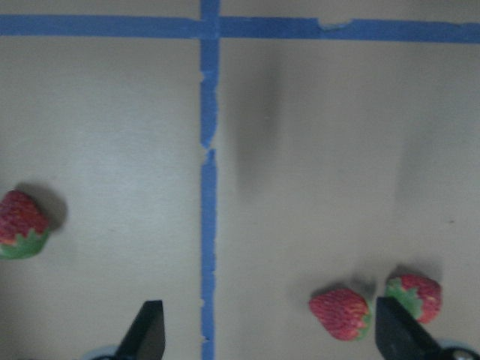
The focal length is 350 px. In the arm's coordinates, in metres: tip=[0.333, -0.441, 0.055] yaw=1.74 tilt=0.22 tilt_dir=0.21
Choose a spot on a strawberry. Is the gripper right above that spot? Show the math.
Strawberry: at (343, 313)
Where the gripper would land: (260, 239)
Gap right in the image ≈ 0.050 m
Gap up in the image ≈ -0.041 m
Image right, in the arm's axes = (cos(yaw), sin(yaw)) = (cos(1.74), sin(1.74)) = (-0.168, 0.986)
Image up, in the arm's axes = (-sin(yaw), cos(yaw)) = (-0.986, -0.168)
Move = gap right × image right + gap up × image up = 0.050 × (-0.168, 0.986) + (-0.041) × (-0.986, -0.168) = (0.032, 0.056) m
New position = tip + move = (0.333, -0.441) + (0.032, 0.056) = (0.365, -0.385) m
Distance to move = √(0.032² + 0.056²) = 0.064 m
Lined up (within 0.02 m)? 0.064 ≥ 0.02, so no
